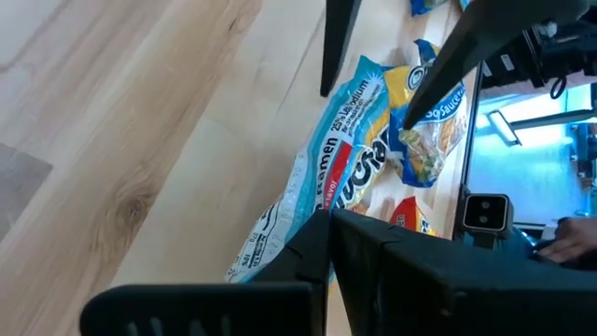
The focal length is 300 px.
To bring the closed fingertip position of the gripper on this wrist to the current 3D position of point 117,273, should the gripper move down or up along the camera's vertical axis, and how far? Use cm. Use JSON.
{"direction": "down", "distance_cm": 2.7}

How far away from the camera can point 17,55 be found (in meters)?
0.121

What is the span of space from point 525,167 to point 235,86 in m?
2.644

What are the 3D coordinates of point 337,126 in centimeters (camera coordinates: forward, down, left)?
(14.1, -2.1, -1.7)

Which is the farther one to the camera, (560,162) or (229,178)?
(560,162)

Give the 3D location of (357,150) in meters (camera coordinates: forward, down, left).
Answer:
(0.138, -0.009, -0.026)

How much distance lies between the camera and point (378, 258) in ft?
0.209

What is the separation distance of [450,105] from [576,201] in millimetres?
3190

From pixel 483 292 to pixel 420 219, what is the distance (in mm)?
249

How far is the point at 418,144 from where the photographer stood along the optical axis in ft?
0.851

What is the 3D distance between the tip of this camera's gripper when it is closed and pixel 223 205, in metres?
0.086

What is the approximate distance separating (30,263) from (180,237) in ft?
0.193

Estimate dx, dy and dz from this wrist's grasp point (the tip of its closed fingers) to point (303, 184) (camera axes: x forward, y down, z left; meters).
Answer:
(0.017, -0.014, 0.009)

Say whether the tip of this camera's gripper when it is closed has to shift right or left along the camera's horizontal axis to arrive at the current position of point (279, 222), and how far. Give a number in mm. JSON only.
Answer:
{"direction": "left", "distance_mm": 19}

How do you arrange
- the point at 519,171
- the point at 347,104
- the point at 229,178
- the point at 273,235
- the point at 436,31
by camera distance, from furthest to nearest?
the point at 519,171 → the point at 436,31 → the point at 229,178 → the point at 347,104 → the point at 273,235

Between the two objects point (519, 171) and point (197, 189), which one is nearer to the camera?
point (197, 189)

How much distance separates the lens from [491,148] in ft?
6.555

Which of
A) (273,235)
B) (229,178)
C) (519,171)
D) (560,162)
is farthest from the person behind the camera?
(560,162)

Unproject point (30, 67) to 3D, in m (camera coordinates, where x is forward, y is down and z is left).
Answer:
(0.123, -0.043, 0.112)

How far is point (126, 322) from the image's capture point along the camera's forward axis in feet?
0.118

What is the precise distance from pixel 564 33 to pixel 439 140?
56.1 cm

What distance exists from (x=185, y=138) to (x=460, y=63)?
0.470ft

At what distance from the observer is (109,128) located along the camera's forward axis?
14.0 cm

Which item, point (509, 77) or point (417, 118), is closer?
point (417, 118)

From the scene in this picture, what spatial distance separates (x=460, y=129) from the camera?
304mm

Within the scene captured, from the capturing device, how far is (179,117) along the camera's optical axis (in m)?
0.163

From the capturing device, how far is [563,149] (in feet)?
8.389
